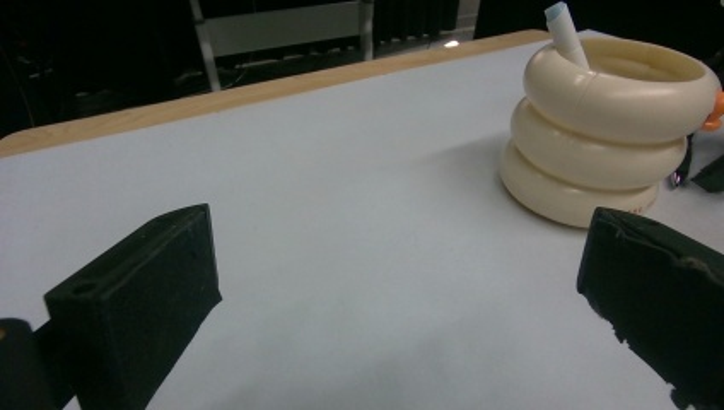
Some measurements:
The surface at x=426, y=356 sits 0.18 m from the camera.
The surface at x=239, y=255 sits 0.23 m from the camera.
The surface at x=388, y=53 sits 2.27 m from the camera.
